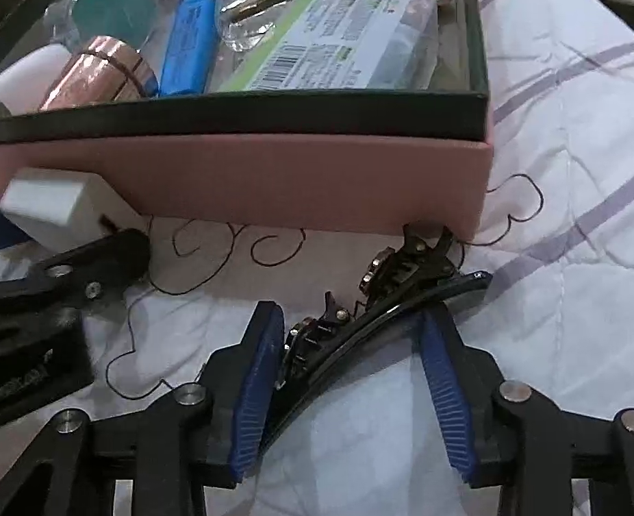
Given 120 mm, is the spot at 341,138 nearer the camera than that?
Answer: yes
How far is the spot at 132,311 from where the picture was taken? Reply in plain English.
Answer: Its depth is about 137 mm.
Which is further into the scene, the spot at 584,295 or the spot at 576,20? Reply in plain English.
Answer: The spot at 576,20.
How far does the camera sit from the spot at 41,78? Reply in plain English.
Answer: About 153 mm from the camera.
